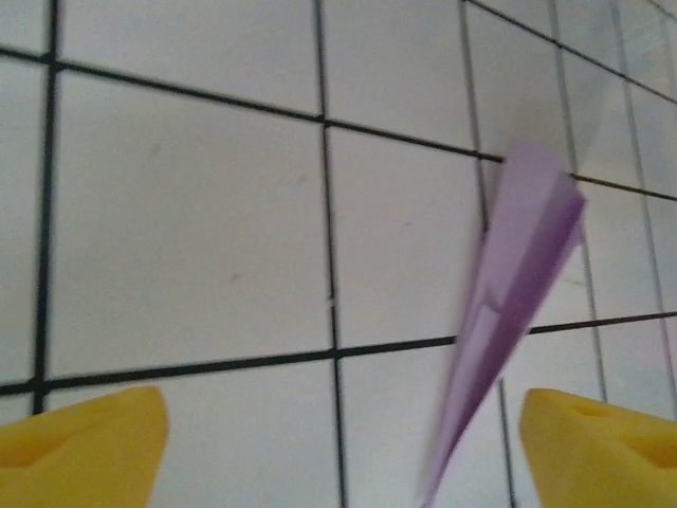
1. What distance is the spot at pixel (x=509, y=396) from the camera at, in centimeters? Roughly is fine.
The camera is 22 cm from the spot at pixel (x=509, y=396).
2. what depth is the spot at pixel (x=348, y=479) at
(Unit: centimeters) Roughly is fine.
Around 17 cm.
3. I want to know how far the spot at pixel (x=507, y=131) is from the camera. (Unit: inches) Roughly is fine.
10 in.
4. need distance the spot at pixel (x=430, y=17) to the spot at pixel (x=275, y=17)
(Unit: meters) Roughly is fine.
I'd say 0.10 m.
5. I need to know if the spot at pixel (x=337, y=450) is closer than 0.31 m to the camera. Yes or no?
yes
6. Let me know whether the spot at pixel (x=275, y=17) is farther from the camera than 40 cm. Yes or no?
no
